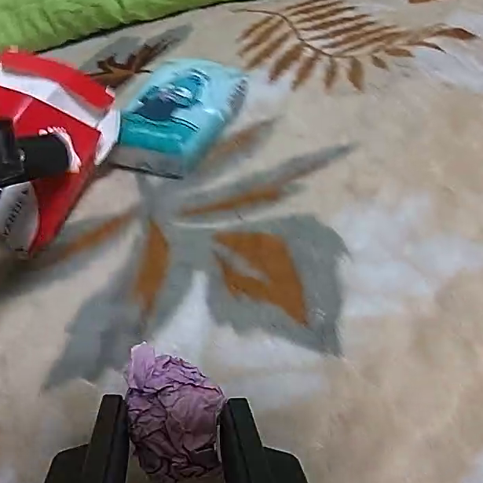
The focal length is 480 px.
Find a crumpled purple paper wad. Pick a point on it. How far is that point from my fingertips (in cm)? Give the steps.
Where the fingertips would meet: pixel (174, 418), depth ≈ 12.9 cm
Crumpled purple paper wad: pixel (175, 423), depth ≈ 10.8 cm
Ahead = object depth - fingertip depth = 10.8 - 12.9 = -2.1 cm
Right of the fingertips ≈ 0.0 cm
Down from the fingertips ≈ -0.5 cm
Distance = √(ahead² + right² + down²) = √((-2.1)² + 0.0² + (-0.5)²) = 2.2 cm
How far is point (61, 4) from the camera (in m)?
0.360
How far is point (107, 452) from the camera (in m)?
0.091
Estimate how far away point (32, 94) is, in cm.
20.8
